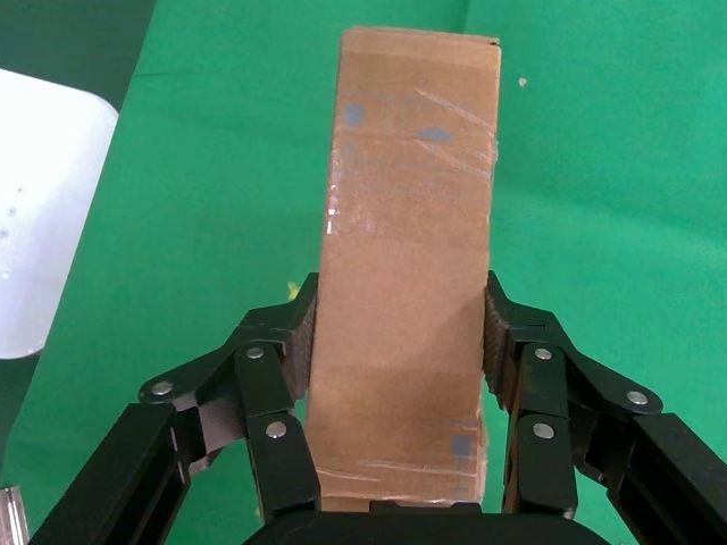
Operator: how much behind the cardboard box seen at (x=409, y=217) is the point at (x=61, y=475)
Measure in millimeters. Digits only.
Robot: 220
Operator: How far away does the point at (x=131, y=295) sit from the point where this was shot? Measure in millimeters. Digits only.
Robot: 389
Operator: Not the pixel distance, the real one: how far is the point at (x=131, y=295) from the cardboard box seen at (x=409, y=217)? Measure in millimeters. Digits only.
Robot: 311
Operator: Of the two, the point at (x=603, y=350) and the point at (x=326, y=335), which is closest to the camera?
Robot: point at (x=326, y=335)
